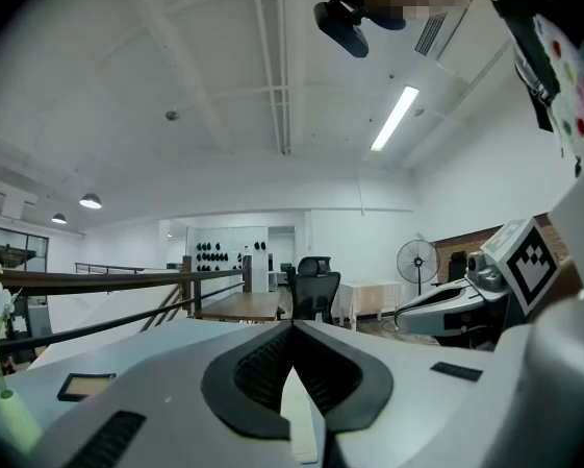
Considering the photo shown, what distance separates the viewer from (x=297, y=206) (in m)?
2.888

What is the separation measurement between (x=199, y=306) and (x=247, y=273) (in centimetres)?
151.7

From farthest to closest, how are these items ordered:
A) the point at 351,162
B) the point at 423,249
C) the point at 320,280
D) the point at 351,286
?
1. the point at 351,162
2. the point at 423,249
3. the point at 351,286
4. the point at 320,280

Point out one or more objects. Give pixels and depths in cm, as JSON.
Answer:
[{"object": "ceiling strip", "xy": [397, 119], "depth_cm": 162.6}]

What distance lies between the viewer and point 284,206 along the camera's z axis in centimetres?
288.8

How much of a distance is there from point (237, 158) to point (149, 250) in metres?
2.980

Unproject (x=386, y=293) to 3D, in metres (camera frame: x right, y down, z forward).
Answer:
(1.376, 0.842, 1.987)

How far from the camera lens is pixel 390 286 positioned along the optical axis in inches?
78.88

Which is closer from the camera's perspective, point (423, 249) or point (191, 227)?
point (423, 249)

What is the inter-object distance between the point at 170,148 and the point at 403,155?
5.022 meters

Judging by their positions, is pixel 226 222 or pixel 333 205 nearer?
pixel 333 205

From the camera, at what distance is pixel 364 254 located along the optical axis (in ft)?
9.100

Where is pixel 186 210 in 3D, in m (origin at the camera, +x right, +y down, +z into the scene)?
(-2.138, -0.516, 2.866)

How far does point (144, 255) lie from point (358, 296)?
15.066ft

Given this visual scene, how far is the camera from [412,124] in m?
2.035

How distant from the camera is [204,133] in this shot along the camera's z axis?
8.257 ft

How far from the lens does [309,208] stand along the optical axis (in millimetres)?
2931

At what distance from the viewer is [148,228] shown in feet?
10.025
